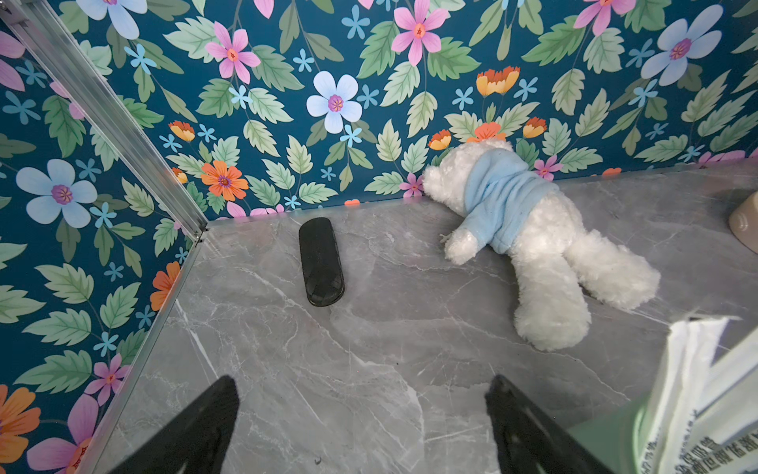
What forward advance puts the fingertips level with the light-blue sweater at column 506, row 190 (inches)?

11 in

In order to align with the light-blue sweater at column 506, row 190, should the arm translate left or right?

right

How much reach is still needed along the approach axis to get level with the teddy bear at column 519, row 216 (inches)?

10 in

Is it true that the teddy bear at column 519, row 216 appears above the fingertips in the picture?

yes

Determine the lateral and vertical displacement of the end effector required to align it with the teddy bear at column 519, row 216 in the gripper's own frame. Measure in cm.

19 cm to the right, 4 cm down

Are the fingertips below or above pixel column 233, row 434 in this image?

above

